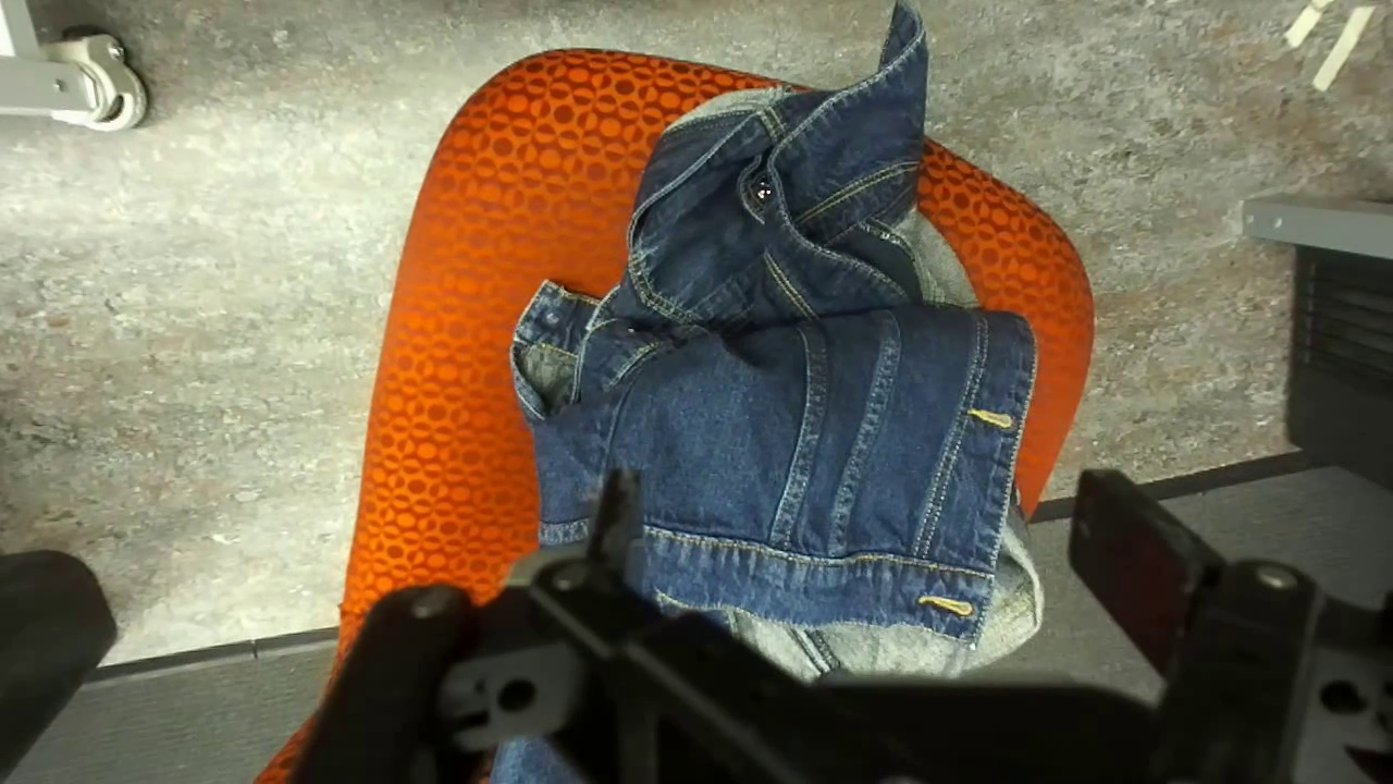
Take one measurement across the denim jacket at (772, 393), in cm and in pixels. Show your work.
Actual span: about 28.4 cm
Edge pixels: (539, 477), (1002, 312)
Span in pixels = sqrt((1002 - 539)^2 + (477 - 312)^2) = 492 px
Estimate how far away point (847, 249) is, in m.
0.499
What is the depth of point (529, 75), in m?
0.517
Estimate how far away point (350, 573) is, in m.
0.620
